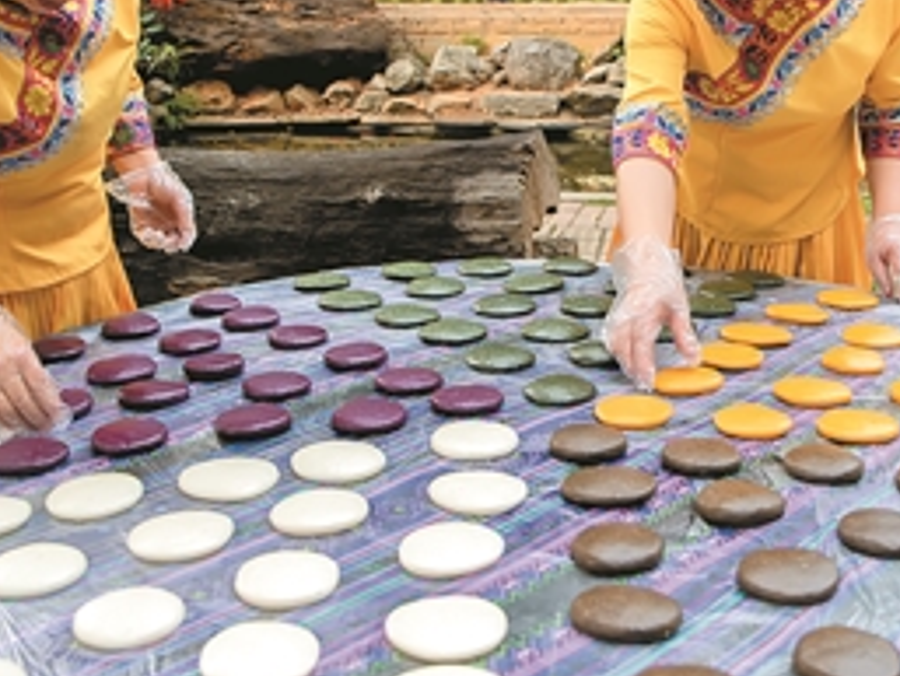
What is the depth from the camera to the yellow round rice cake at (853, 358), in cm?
165.4
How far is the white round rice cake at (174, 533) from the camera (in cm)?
118.9
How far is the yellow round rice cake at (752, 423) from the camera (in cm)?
144.6
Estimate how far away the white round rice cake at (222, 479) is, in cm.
131.8
